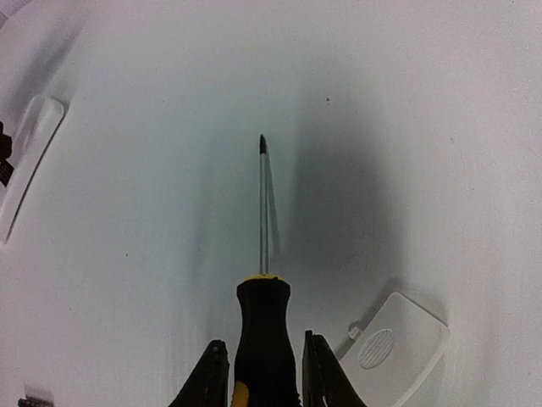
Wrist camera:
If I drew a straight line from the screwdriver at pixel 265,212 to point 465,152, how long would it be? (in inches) about 4.1 in
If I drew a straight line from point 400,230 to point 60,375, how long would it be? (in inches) about 8.6 in
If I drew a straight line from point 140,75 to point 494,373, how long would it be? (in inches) about 10.9 in
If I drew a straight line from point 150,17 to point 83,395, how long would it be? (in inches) about 11.5 in
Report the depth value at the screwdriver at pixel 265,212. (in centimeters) about 13.4 cm
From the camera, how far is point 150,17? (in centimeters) about 20.6 cm
